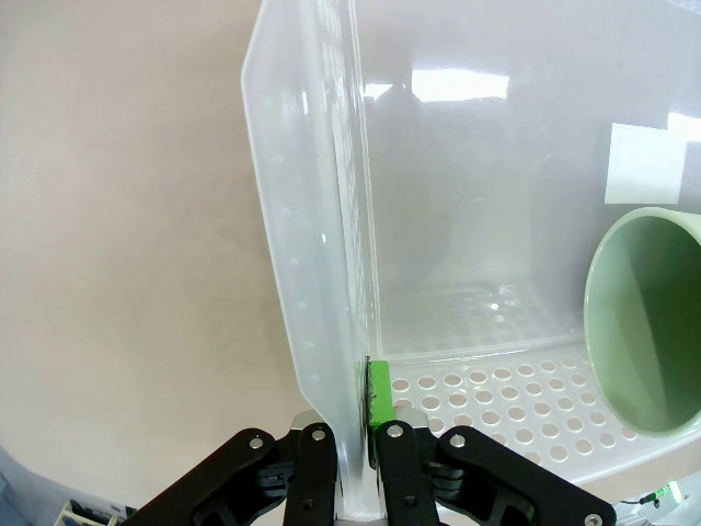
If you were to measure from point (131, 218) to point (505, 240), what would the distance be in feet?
0.58

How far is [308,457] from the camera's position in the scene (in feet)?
0.30

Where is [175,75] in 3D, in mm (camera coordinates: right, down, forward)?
(-71, -79, 138)

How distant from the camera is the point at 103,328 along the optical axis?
198mm

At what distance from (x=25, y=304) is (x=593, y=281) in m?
0.33

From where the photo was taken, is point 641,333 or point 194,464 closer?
point 641,333

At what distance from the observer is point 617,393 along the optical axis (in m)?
0.15

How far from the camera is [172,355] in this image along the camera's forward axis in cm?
20.2

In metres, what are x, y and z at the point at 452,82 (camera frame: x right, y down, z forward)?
(0.043, -0.077, 0.149)

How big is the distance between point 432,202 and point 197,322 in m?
0.13

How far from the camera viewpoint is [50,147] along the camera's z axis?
0.498ft

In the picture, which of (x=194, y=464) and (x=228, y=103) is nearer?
(x=228, y=103)

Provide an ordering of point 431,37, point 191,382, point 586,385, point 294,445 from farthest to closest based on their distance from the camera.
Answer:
point 191,382
point 586,385
point 431,37
point 294,445

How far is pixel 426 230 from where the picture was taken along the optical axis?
179 mm

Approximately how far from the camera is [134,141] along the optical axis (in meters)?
0.15

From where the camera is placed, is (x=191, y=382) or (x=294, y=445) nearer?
(x=294, y=445)

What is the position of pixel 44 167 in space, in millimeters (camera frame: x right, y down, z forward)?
(-157, -52, 156)

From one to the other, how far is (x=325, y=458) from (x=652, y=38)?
0.23 m

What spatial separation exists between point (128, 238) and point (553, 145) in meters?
0.20

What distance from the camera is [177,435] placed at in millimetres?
233

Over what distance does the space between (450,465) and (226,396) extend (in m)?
0.16

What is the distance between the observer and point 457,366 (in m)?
0.19

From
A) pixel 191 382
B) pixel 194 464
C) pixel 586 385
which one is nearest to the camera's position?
pixel 586 385
